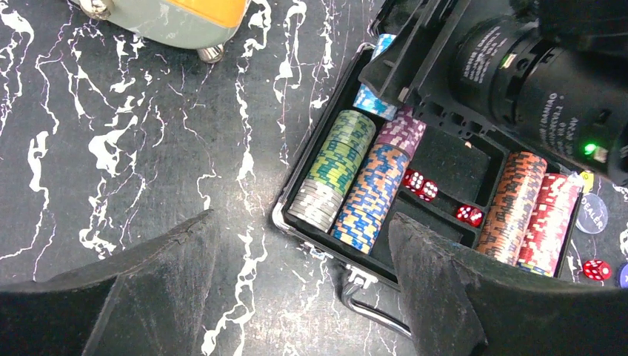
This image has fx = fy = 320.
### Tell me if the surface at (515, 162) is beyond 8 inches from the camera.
yes

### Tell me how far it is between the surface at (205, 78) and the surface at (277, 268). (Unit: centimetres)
20

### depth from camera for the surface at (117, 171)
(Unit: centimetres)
28

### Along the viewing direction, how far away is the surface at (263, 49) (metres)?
0.33

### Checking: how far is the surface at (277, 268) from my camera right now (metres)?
0.30

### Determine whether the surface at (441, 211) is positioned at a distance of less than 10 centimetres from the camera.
no

